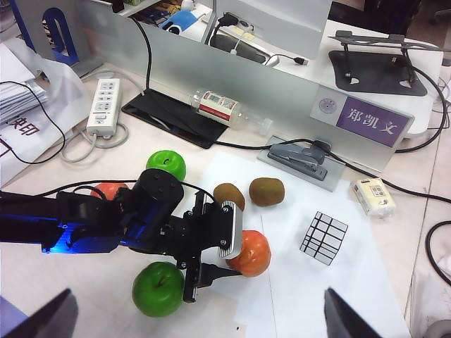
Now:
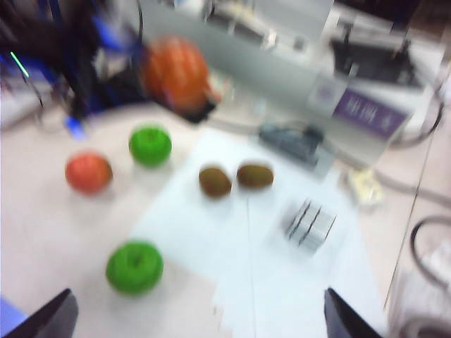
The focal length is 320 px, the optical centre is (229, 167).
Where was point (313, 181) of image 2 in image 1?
[324, 193]
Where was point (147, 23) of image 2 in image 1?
[154, 51]
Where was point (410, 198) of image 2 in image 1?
[421, 204]
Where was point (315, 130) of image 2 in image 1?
[321, 143]
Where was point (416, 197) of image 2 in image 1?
[427, 202]
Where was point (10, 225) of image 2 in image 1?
[41, 256]
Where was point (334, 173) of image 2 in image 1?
[344, 184]
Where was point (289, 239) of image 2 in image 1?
[305, 251]
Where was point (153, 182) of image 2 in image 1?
hidden
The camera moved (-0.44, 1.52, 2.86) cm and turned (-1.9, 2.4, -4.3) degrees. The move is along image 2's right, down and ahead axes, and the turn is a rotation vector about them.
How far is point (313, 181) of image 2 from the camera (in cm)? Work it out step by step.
Same point in image 1: (324, 193)
Lens distortion: small
Without the rotation = (324, 193) rotated by (1.9, -2.4, 4.3) degrees = (308, 189)
Disparity in y = 189 - 181 = 8 px, too small to triangulate
Estimated depth ≈ 66.2 cm
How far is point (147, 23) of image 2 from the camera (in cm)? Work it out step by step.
Same point in image 1: (154, 51)
Lens distortion: small
Without the rotation = (154, 51) rotated by (1.9, -2.4, 4.3) degrees = (148, 32)
Disparity in y = 32 - 23 = 9 px, too small to triangulate
Estimated depth ≈ 78.2 cm
